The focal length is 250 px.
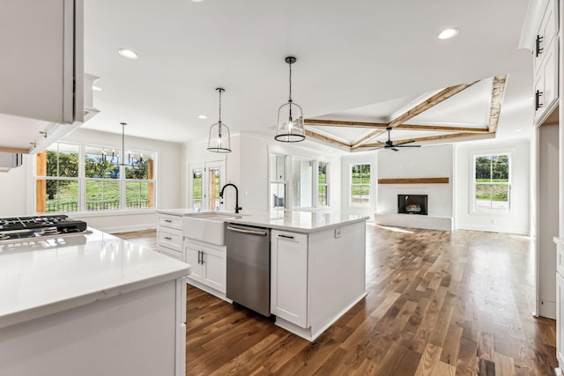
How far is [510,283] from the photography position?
10.5 feet

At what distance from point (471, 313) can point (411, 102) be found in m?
3.87

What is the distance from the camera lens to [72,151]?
5812mm

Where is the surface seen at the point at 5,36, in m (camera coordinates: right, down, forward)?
(-0.62, -0.34, 0.56)

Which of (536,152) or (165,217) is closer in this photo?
(536,152)

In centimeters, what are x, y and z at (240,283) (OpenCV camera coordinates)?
(-41, 93, 245)

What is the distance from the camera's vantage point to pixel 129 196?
6.73 meters

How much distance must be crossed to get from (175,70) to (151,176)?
507cm

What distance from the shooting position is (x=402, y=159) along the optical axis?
8211 mm

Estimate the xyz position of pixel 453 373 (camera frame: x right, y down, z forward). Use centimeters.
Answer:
(113, 122, 164)

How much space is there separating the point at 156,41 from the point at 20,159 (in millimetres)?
1767

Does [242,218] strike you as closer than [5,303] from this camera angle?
No

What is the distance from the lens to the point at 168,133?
629cm

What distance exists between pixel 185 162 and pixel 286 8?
645 cm

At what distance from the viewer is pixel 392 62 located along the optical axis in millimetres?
2701

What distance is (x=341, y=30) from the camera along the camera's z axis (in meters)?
2.15

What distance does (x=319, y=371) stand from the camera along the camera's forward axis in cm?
166

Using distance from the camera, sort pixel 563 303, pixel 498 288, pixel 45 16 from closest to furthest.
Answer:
pixel 45 16 → pixel 563 303 → pixel 498 288

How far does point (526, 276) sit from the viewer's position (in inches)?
136

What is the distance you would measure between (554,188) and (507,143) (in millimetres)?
5984

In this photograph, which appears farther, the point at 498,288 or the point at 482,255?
the point at 482,255

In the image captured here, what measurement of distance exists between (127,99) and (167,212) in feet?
6.39

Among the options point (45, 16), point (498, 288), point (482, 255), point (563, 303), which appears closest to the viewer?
point (45, 16)
